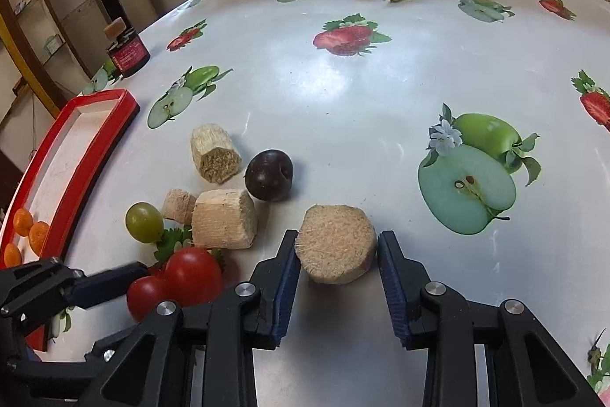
Find the distance between the round sugarcane chunk at x=336, y=246 and the dark jar at x=128, y=51. No need to be exact. Don't use digits.
Forty-one centimetres.
The round sugarcane chunk at x=336, y=246 or the dark jar at x=128, y=51: which one is farther away from the camera?
The dark jar.
Quick check: width of the round sugarcane chunk at x=336, y=246? No need to be exact. Don't use digits.
Three centimetres.
